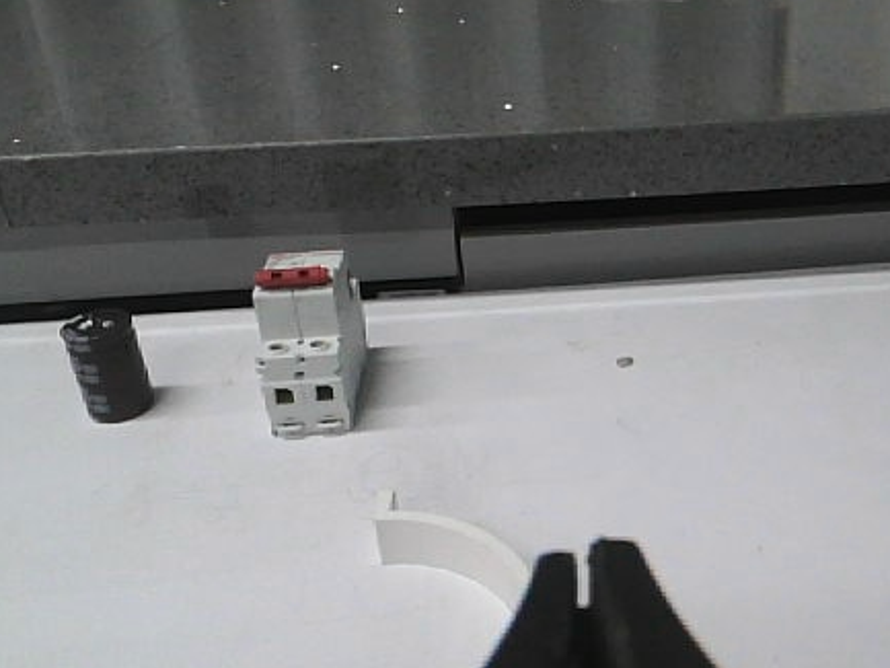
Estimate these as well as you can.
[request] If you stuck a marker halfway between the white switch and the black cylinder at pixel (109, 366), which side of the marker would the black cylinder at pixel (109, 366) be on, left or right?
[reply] left
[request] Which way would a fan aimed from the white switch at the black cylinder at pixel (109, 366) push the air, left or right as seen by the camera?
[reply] left
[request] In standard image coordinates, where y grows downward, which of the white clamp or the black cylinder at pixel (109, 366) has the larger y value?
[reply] the white clamp
